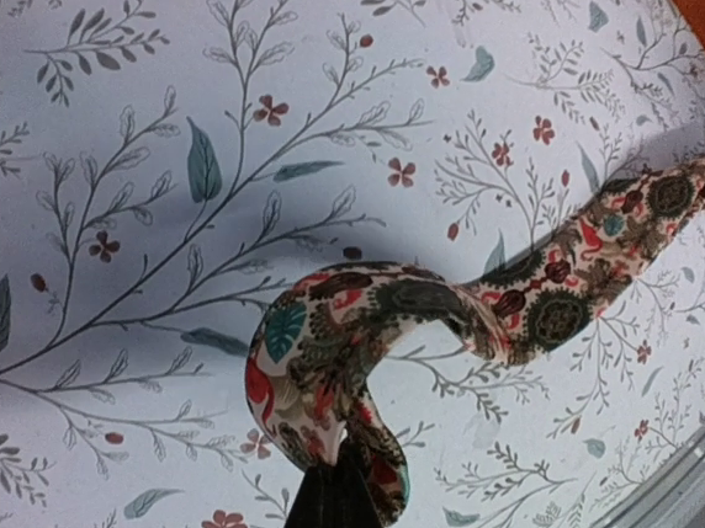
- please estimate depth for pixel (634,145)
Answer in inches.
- Roughly 9.2 inches.
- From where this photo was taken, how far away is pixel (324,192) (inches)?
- Roughly 6.7 inches.
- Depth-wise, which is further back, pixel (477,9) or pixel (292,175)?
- Pixel (477,9).
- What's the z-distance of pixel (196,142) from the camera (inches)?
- Roughly 6.1 inches.
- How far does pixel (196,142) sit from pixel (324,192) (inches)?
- Roughly 2.2 inches.
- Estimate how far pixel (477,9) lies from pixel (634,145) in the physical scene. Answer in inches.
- Roughly 5.5 inches.
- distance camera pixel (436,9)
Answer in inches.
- Roughly 7.4 inches.
